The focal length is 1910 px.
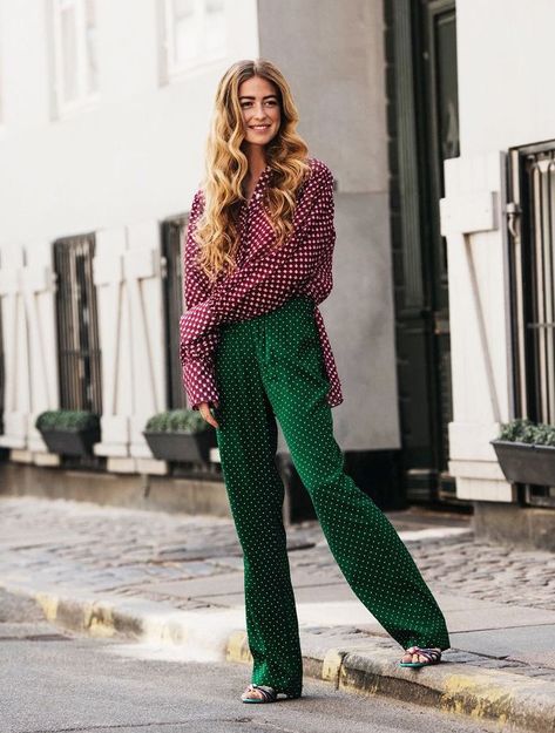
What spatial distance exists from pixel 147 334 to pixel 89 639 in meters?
5.66

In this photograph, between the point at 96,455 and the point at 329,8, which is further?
the point at 96,455

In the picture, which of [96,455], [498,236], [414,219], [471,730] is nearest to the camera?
[471,730]

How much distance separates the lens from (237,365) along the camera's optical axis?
6137mm

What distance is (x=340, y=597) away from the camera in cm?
850

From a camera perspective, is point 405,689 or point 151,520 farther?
point 151,520

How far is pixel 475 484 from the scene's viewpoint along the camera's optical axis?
10391 mm

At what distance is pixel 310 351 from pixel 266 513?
55cm

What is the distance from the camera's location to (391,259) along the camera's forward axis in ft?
40.8

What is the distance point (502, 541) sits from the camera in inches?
404

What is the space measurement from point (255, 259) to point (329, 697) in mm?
1532

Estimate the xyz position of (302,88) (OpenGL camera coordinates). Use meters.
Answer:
(0.16, 1.76, -12.09)

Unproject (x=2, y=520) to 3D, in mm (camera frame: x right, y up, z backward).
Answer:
(-2057, -1152, -14305)

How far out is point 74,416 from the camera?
15.1 meters

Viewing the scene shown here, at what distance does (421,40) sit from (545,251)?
2.67m

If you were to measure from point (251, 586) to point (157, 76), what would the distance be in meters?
8.02

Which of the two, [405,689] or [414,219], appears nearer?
[405,689]

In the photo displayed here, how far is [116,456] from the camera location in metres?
14.6

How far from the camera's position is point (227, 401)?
6.16m

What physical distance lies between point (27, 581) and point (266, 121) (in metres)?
4.55

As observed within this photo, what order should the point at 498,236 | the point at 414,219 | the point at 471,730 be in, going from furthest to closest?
1. the point at 414,219
2. the point at 498,236
3. the point at 471,730

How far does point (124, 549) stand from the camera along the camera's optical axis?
11453 millimetres

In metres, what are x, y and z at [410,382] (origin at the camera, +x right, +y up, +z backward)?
(0.86, -0.11, -12.34)
